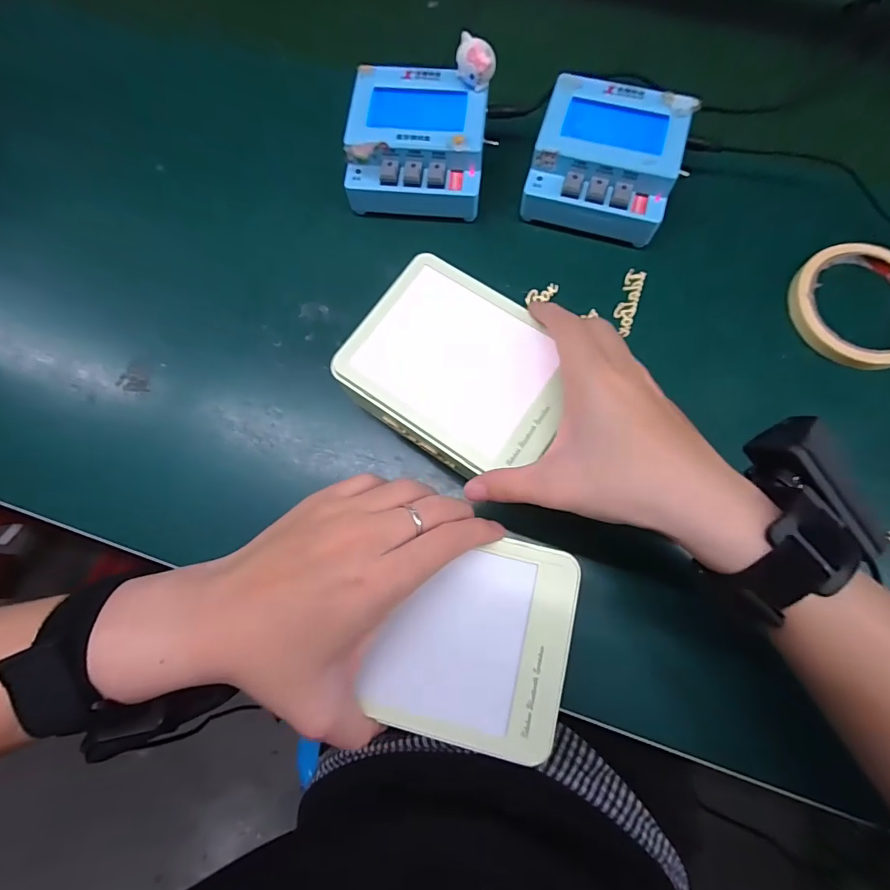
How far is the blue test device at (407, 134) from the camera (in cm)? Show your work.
Endpoints: (415, 67), (415, 217)
Physical span ≈ 11.8 cm
Apparent span = 217 - 67 = 150 px
Focal length ≈ 440 px
Depth = focal length · physical span / apparent span = 440 · 11.8 / 150 = 34.6 cm
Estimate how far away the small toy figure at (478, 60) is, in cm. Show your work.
Endpoints: (475, 37), (475, 90)
Physical span ≈ 3.8 cm
Apparent span = 90 - 37 = 53 px
Depth = focal length · physical span / apparent span = 440 · 3.8 / 53 = 31.5 cm
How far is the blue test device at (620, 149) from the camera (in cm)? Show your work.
Endpoints: (627, 84), (588, 233)
Physical span ≈ 11.9 cm
Apparent span = √((627 - 588)² + (233 - 84)²) = 154 px
Depth = focal length · physical span / apparent span = 440 · 11.9 / 154 = 34.0 cm
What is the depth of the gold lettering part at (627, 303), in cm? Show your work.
Endpoints: (642, 270), (622, 336)
Physical span ≈ 5.1 cm
Apparent span = √((642 - 622)² + (336 - 270)²) = 69 px
Depth = focal length · physical span / apparent span = 440 · 5.1 / 69 = 32.5 cm
